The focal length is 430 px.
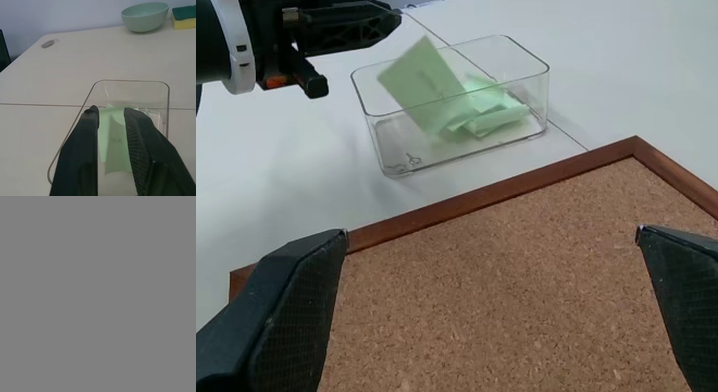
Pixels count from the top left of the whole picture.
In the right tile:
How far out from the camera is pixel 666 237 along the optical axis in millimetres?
89

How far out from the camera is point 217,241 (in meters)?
0.30

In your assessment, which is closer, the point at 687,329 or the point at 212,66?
the point at 687,329

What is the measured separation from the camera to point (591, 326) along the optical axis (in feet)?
0.67

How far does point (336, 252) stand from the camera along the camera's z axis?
0.298ft

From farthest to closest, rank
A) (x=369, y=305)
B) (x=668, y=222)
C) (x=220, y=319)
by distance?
(x=668, y=222), (x=369, y=305), (x=220, y=319)

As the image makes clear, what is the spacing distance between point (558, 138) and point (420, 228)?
0.15 m

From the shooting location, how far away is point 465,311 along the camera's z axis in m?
0.22

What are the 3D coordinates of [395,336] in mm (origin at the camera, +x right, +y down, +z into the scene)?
(-31, 71, 212)

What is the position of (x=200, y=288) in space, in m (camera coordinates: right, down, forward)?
(-0.163, 0.059, 0.264)

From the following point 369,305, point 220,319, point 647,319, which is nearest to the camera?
point 220,319

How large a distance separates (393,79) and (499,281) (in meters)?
0.20

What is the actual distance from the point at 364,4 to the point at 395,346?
197mm

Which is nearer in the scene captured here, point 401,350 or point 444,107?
point 401,350

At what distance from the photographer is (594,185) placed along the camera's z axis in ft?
0.94

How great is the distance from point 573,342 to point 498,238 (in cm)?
7.9

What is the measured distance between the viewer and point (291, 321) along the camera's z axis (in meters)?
0.07

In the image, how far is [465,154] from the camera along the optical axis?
34.5cm

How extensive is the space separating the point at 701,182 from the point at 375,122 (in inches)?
9.22

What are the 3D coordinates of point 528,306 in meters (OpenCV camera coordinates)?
(0.037, 0.057, 0.217)

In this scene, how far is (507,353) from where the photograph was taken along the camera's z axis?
19.8cm

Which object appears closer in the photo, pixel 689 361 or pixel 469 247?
pixel 689 361

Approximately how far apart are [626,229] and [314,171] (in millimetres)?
243
